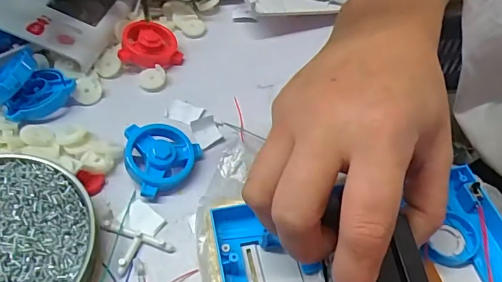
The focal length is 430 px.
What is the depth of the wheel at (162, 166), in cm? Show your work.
Endpoints: (124, 156), (201, 156)
Real size ≈ 5.6 cm
Size in the image = 201 - 124 = 77 px
Distance = focal length * real size / size in the image = 430 * 5.6 / 77 = 31.3 cm
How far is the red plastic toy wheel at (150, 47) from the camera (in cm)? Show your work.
Endpoints: (117, 55), (183, 55)
Real size ≈ 6.0 cm
Size in the image = 183 - 117 = 66 px
Distance = focal length * real size / size in the image = 430 * 6.0 / 66 = 39.1 cm
